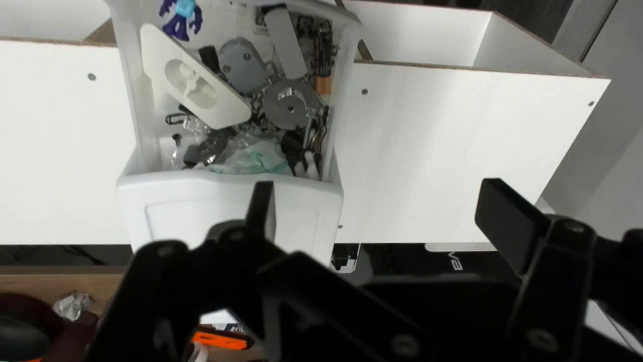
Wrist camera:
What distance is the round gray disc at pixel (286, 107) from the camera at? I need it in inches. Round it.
approximately 12 in
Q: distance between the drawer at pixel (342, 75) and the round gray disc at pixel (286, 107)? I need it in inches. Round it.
approximately 2 in
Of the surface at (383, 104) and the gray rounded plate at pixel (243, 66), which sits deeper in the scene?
the surface at (383, 104)
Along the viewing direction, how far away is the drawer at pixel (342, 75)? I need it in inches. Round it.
approximately 11 in
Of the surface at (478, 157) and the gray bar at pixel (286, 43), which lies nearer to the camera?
the gray bar at pixel (286, 43)
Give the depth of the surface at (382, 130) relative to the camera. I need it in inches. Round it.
approximately 18 in
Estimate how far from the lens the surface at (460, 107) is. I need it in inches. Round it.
approximately 18 in
